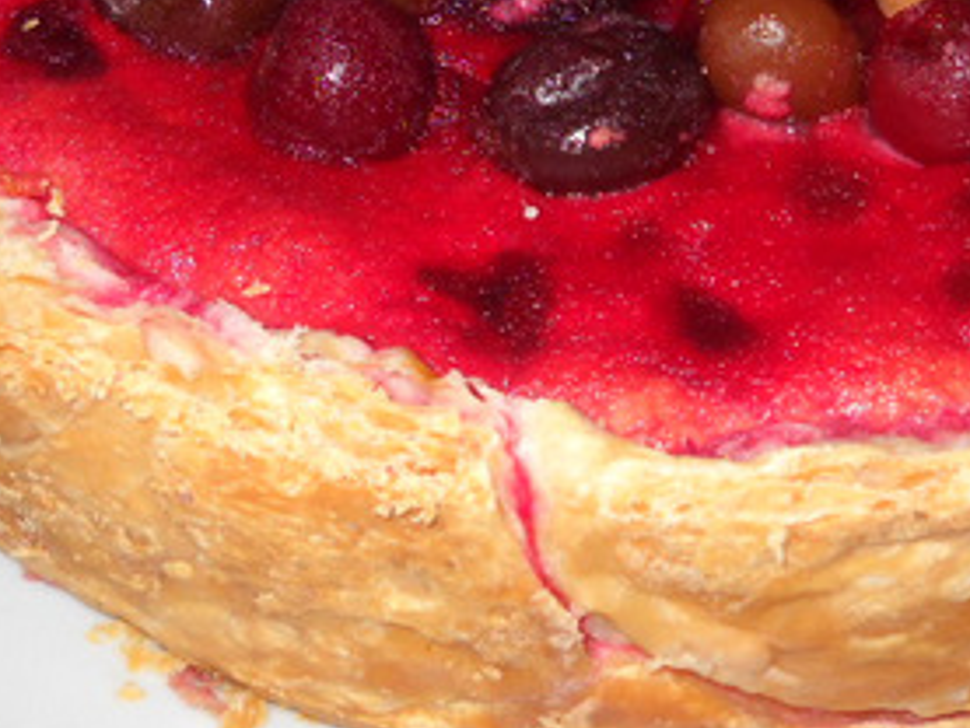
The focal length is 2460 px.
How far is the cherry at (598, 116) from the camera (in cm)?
27.8
